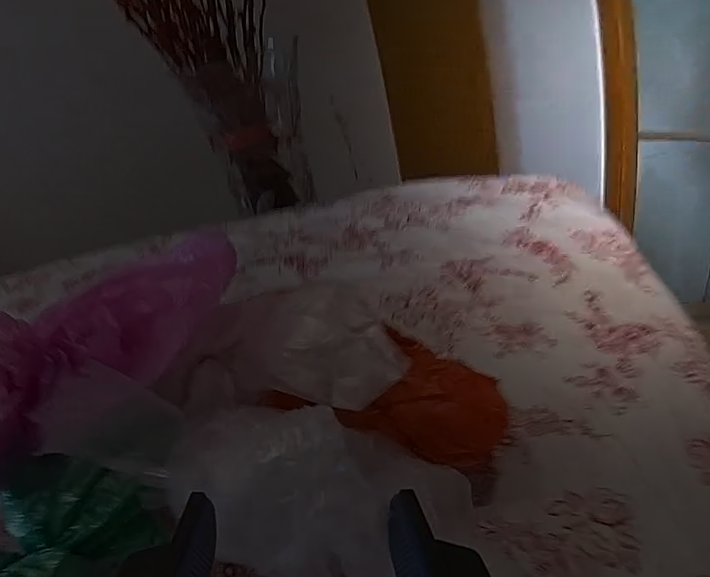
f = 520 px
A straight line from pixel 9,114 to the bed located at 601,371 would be 99.8 centimetres long.
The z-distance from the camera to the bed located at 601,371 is 22.9 centimetres.
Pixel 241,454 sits 15.4 centimetres from the camera.
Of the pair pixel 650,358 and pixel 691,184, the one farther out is pixel 691,184.
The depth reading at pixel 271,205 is 54.1 centimetres.
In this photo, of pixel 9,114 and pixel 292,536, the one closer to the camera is pixel 292,536.
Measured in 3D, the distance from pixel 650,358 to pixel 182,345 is 21.9 centimetres.
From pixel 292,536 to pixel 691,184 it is 139.6 centimetres.
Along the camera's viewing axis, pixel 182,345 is 18.1 centimetres out.
